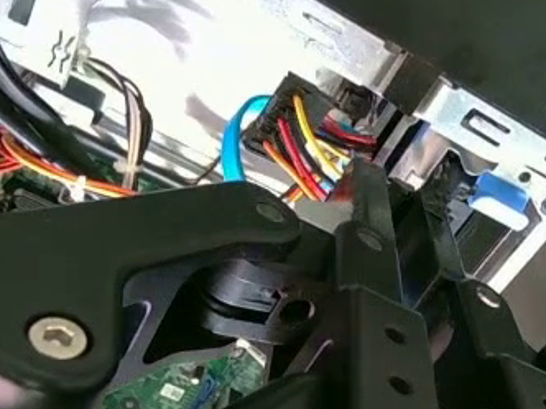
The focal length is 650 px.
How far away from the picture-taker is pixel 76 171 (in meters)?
0.248

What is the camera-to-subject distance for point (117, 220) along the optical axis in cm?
9.4

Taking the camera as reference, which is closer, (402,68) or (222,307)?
(222,307)

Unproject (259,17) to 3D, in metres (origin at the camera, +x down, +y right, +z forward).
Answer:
(-0.041, -0.003, 0.147)

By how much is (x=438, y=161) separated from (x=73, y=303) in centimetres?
13.3

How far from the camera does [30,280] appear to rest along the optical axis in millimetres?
77

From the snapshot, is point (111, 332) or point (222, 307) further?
point (222, 307)

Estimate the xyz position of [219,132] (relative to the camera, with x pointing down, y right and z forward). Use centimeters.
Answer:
(-3.7, -2.7, 34.7)

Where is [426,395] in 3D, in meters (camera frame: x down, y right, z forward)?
(0.024, 0.019, 0.080)

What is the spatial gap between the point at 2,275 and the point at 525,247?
152mm

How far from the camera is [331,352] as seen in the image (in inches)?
3.52

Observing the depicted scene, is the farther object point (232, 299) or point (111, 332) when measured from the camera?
point (232, 299)

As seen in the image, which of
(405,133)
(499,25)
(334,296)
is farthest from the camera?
(405,133)

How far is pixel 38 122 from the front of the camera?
24.0cm

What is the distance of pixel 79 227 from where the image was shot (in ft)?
0.293

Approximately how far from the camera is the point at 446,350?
0.370 ft

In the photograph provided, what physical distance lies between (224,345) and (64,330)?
1.56 inches

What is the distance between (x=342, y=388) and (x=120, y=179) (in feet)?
0.745

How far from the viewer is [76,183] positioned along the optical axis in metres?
0.247

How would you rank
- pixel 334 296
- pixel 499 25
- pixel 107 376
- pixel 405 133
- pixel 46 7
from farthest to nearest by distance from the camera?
pixel 46 7 > pixel 405 133 > pixel 499 25 > pixel 334 296 > pixel 107 376

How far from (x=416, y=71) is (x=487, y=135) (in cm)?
2.4

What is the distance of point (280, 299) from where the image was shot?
0.110 m
